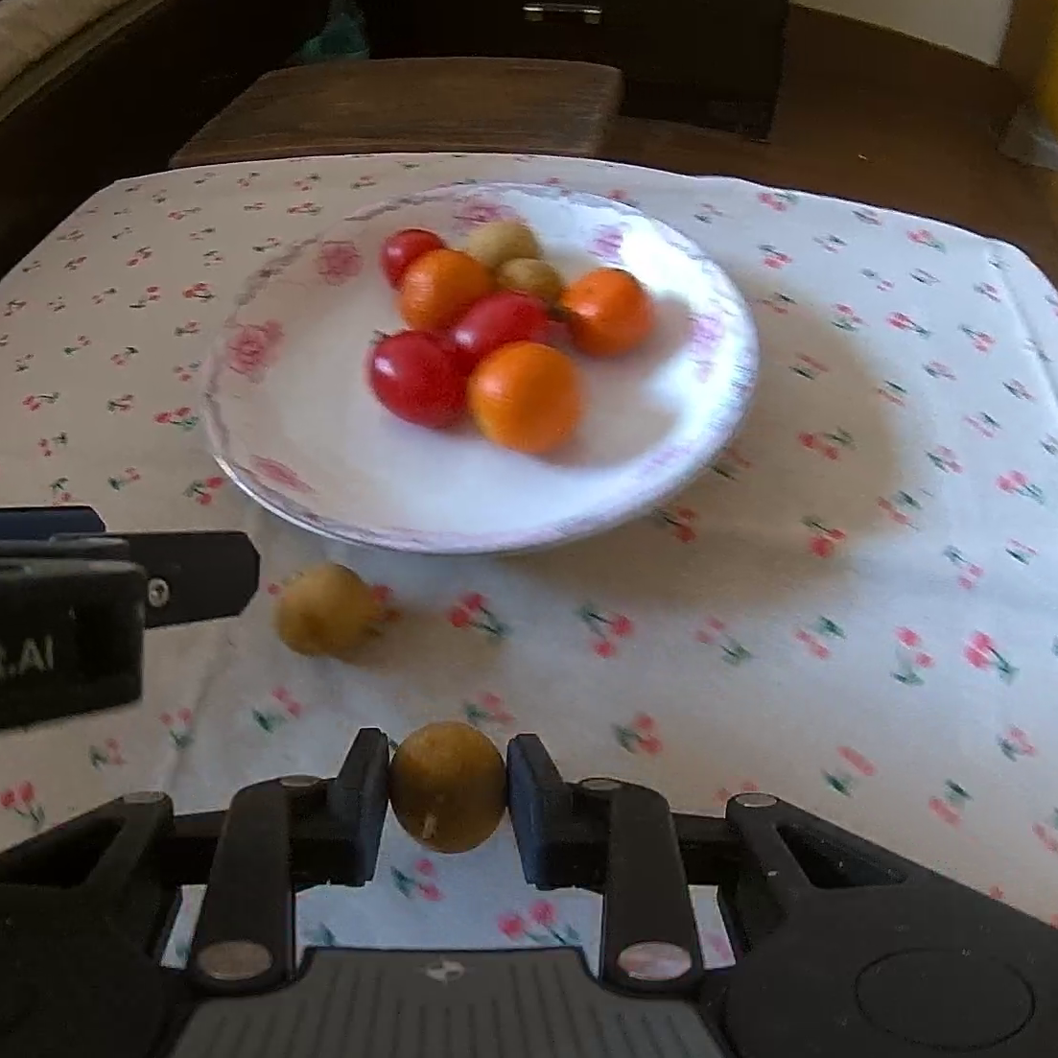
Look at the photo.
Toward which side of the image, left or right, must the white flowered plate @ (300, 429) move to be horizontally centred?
right
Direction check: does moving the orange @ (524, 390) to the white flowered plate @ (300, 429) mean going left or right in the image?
left
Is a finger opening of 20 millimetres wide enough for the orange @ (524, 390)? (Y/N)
N
